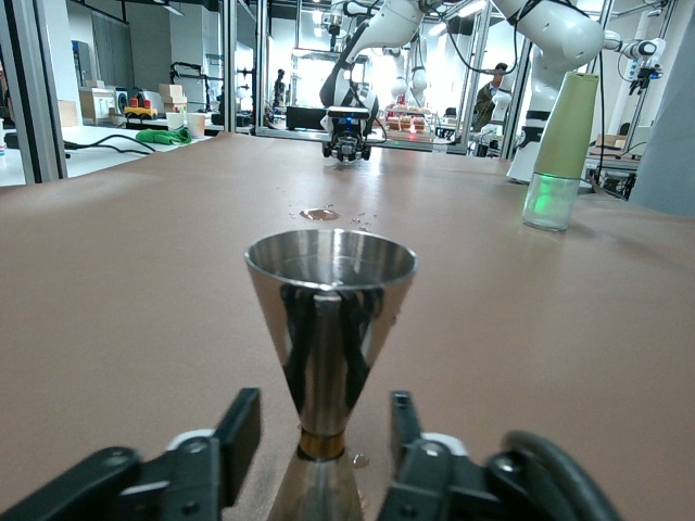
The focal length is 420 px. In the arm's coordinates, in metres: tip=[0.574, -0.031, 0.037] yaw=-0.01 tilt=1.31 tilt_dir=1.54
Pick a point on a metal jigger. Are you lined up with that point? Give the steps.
Metal jigger: pixel (339, 317)
Going straight down, the gripper lands at: (324, 424)
Error right in the picture: about 0.003 m
Error up in the picture: about -0.028 m, after correcting for the viewing angle (in raw pixels, the point is above the landing spot)
Picture right, in the arm's axes = (cos(yaw), sin(yaw)) = (cos(-0.01), sin(-0.01)) = (1.000, -0.010)
Picture up, in the arm's axes = (-sin(yaw), cos(yaw)) = (0.010, 1.000)
Move = error right * picture right + error up * picture up = 0.003 * (1.000, -0.010) + (-0.028) * (0.010, 1.000) = (0.003, -0.028) m
New position = tip + move = (0.574, -0.031) + (0.003, -0.028) = (0.577, -0.059) m
Length of the move = sqrt(0.003^2 + (-0.028)^2) = 0.028 m
Lined up (within 0.02 m)? 0.028 >= 0.02, so no
